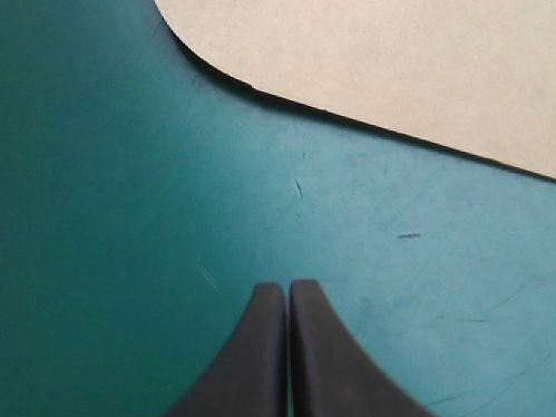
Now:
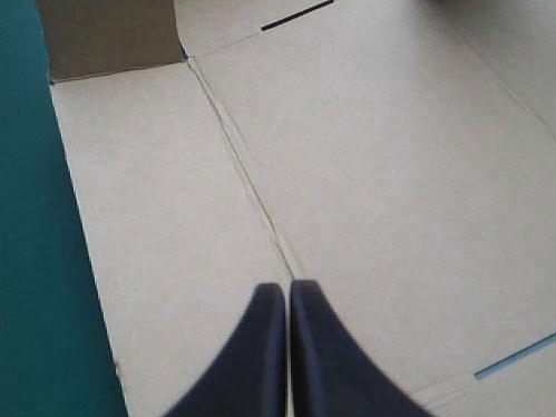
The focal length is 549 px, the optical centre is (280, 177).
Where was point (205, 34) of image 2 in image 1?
out of view
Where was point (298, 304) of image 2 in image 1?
on the gripper
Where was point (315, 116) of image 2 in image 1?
out of view
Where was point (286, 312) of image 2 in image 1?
on the gripper
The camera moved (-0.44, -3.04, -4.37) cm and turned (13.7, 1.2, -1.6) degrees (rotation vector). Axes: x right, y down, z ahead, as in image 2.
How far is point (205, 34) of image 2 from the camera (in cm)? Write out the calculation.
Same point in image 1: out of view, so can't triangulate
Estimated depth ≈ 42.8 cm
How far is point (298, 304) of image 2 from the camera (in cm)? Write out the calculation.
Same point in image 1: it moves with the camera, so can't triangulate
Estimated depth ≈ 10.3 cm
